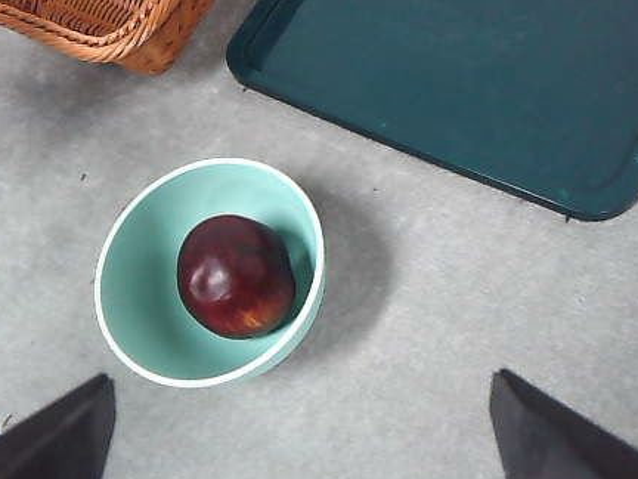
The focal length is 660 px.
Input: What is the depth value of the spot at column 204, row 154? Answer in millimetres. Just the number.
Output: 422
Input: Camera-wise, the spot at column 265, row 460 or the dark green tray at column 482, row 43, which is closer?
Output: spot at column 265, row 460
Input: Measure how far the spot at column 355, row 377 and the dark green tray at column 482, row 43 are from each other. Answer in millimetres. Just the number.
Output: 210
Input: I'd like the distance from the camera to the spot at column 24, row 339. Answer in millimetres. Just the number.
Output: 400
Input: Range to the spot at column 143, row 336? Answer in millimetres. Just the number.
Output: 336
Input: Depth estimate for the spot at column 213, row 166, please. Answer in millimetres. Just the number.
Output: 353
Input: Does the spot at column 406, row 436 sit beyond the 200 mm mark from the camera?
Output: yes
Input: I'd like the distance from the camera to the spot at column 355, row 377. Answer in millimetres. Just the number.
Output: 341
